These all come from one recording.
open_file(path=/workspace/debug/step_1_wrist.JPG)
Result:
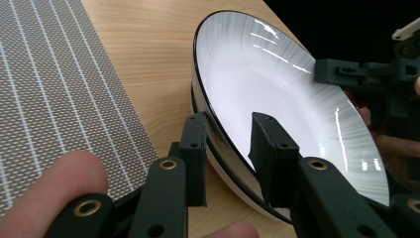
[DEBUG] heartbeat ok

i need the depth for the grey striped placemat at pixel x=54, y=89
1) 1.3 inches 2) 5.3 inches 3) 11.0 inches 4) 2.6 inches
2)
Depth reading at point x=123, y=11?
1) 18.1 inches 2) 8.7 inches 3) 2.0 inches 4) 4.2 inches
2)
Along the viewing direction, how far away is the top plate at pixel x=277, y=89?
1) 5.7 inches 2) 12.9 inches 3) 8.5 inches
3)
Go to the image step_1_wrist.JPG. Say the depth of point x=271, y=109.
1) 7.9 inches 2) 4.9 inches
1)
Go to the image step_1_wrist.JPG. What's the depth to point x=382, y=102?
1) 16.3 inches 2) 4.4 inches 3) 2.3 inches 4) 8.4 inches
4)
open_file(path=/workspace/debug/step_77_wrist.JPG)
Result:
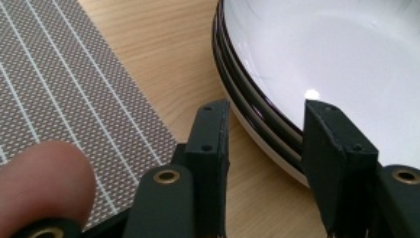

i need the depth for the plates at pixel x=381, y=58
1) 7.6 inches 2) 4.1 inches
1)
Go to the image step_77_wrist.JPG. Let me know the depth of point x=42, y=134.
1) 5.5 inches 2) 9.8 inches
1)
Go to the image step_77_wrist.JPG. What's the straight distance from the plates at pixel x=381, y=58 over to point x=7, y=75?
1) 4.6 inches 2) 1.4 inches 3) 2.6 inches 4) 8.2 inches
4)
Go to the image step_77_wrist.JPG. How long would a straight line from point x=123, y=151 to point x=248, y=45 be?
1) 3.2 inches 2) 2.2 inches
1)
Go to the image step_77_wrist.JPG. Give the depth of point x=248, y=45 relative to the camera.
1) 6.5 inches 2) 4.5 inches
1)
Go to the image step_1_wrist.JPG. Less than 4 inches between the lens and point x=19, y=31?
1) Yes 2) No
2)
